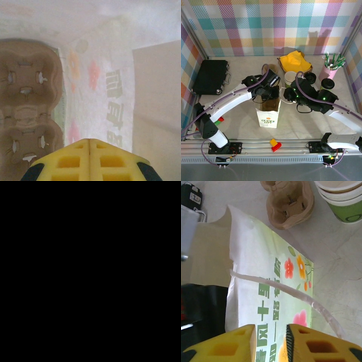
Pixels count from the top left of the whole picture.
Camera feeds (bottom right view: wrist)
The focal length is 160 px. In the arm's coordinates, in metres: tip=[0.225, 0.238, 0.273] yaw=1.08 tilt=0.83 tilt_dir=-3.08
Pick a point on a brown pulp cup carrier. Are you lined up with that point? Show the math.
Brown pulp cup carrier: pixel (287, 194)
Where the gripper would land if lowered straight down: (338, 315)
Offset right in the picture ≈ -0.076 m
Offset up in the picture ≈ 0.272 m
Picture right, in the arm's axes = (cos(yaw), sin(yaw)) = (cos(1.08), sin(1.08)) = (0.471, 0.882)
Picture up, in the arm's axes = (-sin(yaw), cos(yaw)) = (-0.882, 0.471)
Move = offset right × picture right + offset up × picture up = -0.076 × (0.471, 0.882) + 0.272 × (-0.882, 0.471) = (-0.276, 0.061) m
New position = tip + move = (0.225, 0.238) + (-0.276, 0.061) = (-0.051, 0.299) m
Length of the move = √((-0.276)² + 0.061²) = 0.283 m
Lined up (within 0.02 m)? 0.283 ≥ 0.02, so no
